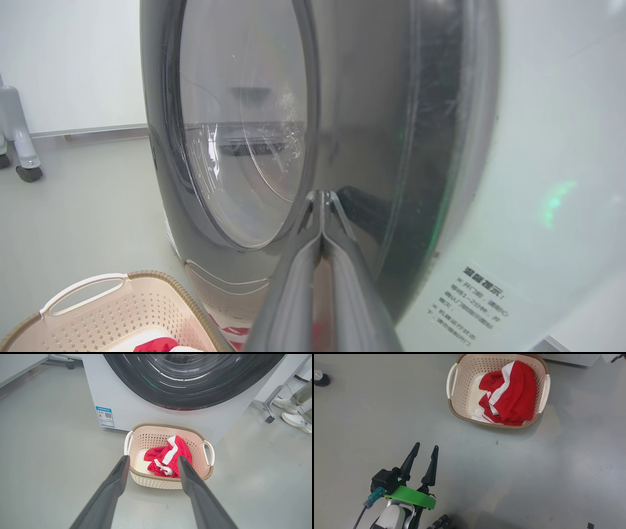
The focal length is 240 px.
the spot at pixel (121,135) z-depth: 94.7 centimeters
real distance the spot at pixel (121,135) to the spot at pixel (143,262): 65.8 centimeters
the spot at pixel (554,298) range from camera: 8.6 centimeters
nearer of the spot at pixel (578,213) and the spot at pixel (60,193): the spot at pixel (578,213)
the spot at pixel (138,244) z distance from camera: 58.3 centimeters
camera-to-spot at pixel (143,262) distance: 54.6 centimeters
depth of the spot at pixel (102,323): 38.6 centimeters
